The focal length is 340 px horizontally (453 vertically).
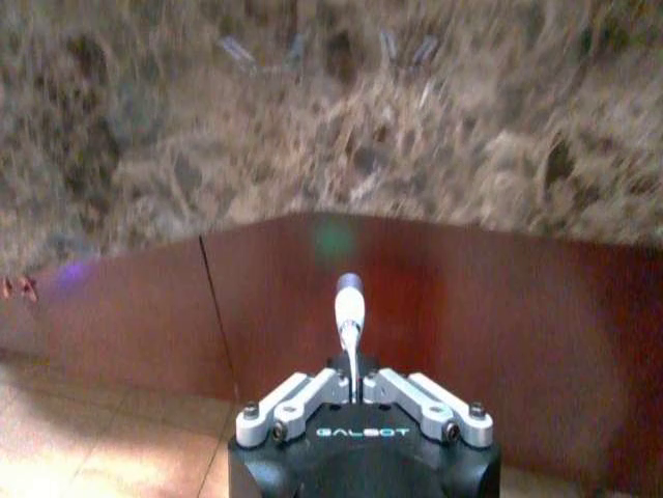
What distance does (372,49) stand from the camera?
27.1 centimetres

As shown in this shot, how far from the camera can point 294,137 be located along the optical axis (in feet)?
1.03

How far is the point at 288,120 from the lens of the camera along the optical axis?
0.31 m
